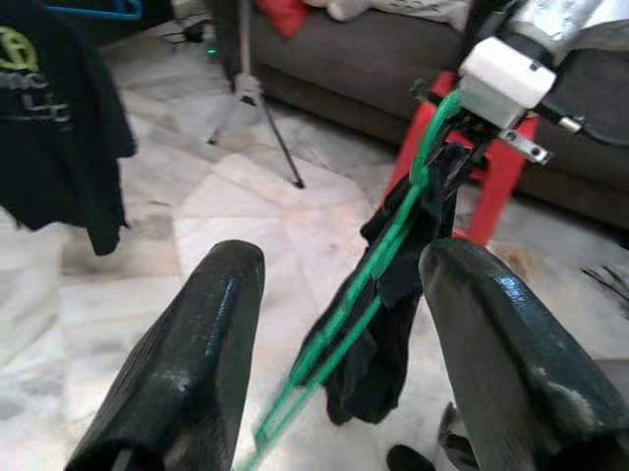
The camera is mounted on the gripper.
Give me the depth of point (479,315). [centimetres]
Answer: 7.1 centimetres.
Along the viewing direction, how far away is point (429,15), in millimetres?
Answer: 1217 millimetres.
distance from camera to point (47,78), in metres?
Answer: 0.649 metres.
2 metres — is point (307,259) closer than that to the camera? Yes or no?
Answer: Yes.
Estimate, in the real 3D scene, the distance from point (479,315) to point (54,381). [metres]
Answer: 1.060 metres.
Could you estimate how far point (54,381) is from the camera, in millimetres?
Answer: 872 millimetres.
